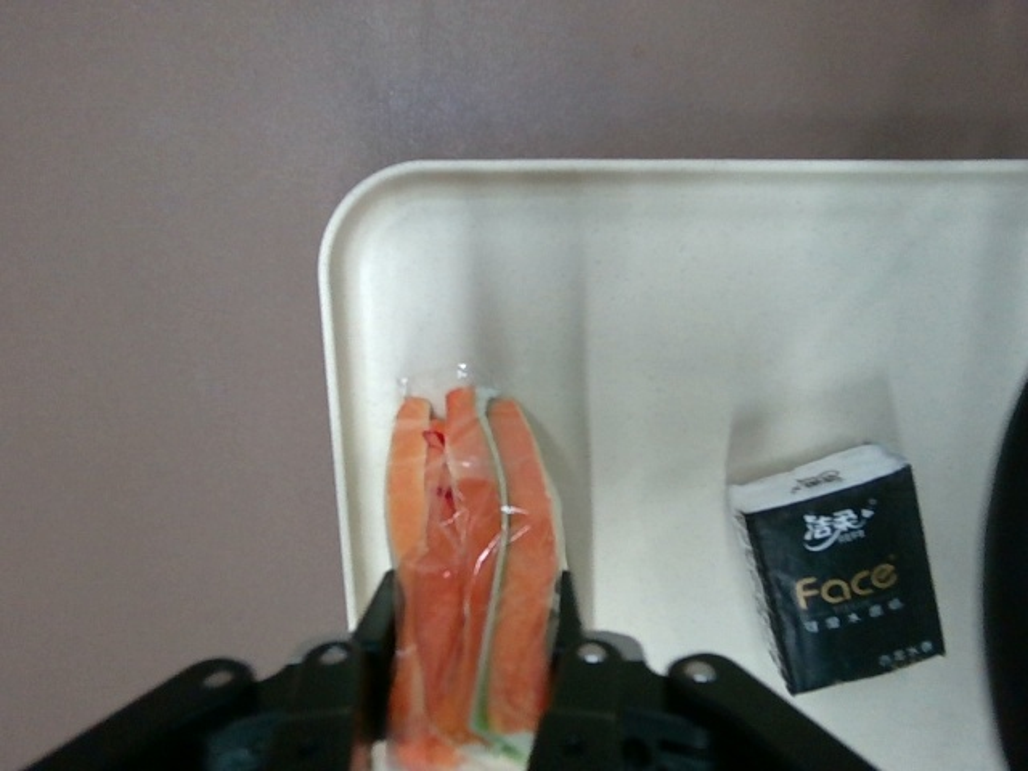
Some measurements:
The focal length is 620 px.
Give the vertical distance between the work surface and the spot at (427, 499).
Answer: around 6.4 cm
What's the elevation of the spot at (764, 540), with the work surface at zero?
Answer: around 2.9 cm
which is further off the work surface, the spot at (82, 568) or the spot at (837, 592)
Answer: the spot at (837, 592)
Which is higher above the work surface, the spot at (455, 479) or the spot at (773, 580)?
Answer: the spot at (455, 479)
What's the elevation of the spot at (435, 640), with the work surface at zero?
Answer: around 9.5 cm
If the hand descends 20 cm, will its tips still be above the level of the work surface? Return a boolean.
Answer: false
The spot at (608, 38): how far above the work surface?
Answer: around 0.0 cm
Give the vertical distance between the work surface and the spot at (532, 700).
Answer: around 10.5 cm
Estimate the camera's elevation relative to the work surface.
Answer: around 20.5 cm
